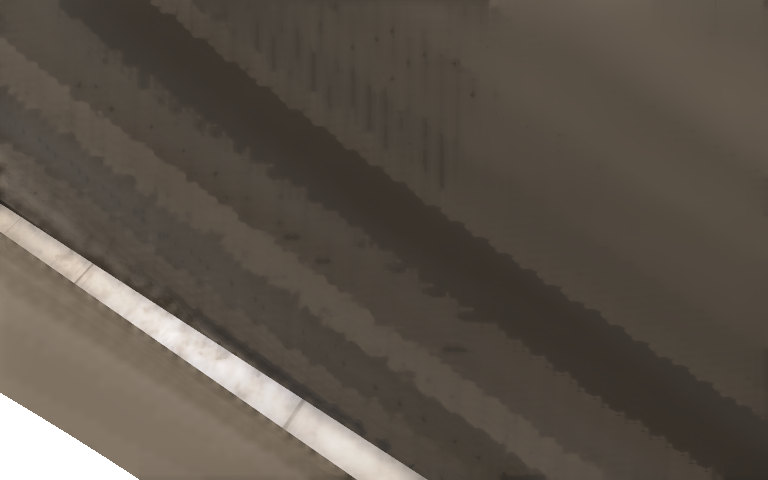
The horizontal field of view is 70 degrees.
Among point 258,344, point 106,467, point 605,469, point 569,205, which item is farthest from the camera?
point 106,467

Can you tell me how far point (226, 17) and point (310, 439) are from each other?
49.01 inches

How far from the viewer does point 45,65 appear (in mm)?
276

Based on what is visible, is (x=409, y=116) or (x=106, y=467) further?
(x=106, y=467)

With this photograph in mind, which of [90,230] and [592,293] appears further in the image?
[90,230]

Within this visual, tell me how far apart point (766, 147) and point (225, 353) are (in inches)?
58.12

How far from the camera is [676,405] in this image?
0.185 metres

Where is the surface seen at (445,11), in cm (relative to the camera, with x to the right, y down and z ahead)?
(1.2, -4.3, 10.3)

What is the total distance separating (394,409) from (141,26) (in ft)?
1.567

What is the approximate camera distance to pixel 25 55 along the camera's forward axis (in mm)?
282

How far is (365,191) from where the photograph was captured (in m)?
0.186

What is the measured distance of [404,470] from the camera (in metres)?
1.183

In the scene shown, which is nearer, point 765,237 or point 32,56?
point 765,237

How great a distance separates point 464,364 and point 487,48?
0.213m

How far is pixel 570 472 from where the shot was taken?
35.4cm

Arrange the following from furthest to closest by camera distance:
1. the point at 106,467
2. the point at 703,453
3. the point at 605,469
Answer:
the point at 106,467
the point at 605,469
the point at 703,453

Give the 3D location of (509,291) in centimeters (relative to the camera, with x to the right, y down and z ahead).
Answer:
(4.3, 1.8, 18.6)

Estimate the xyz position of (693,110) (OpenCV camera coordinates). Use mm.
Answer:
(51, -21, 90)

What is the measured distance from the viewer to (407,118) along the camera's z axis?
0.451ft

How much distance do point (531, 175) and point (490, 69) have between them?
0.030m

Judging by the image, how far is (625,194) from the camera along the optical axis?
0.379 feet

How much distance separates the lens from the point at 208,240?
40.4 centimetres

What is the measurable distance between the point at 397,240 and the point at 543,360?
7.8 centimetres
